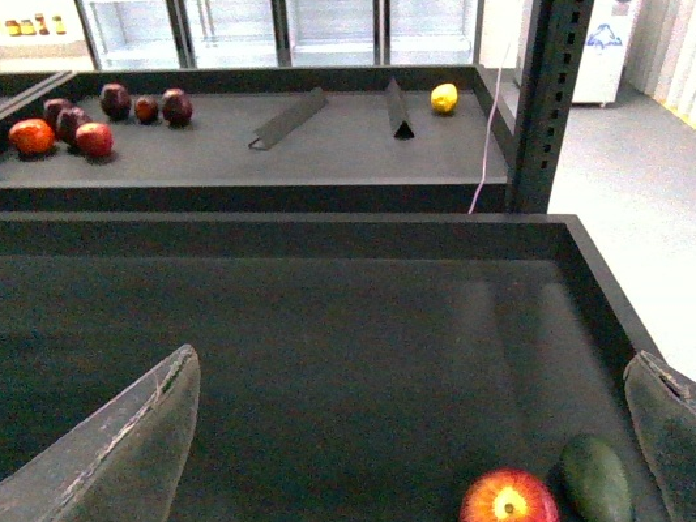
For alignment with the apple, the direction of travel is right.
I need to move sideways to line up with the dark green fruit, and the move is 0.185 m to the right.
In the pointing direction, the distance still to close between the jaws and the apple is 0.174 m.
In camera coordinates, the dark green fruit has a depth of 0.443 m.
